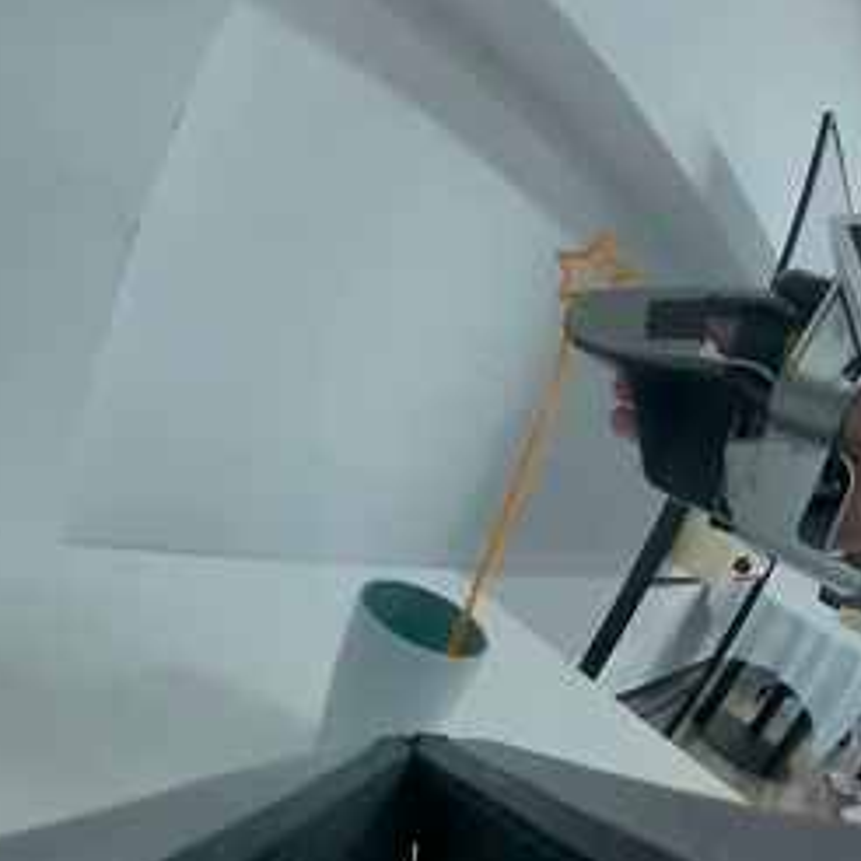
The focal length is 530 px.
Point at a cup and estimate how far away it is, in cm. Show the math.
Location: (397, 677)
Endpoints: (337, 658), (458, 695)
Apparent size = √((458 - 337)² + (695 - 658)²) = 127 px
Real size ≈ 6.7 cm
Distance from the camera = focal length × real size / apparent size = 530 × 6.7 / 127 = 28.0 cm
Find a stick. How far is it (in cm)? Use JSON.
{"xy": [526, 453], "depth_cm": 100.8}
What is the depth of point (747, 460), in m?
0.196
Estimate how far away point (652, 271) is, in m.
1.005
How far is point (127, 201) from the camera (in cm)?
33.7
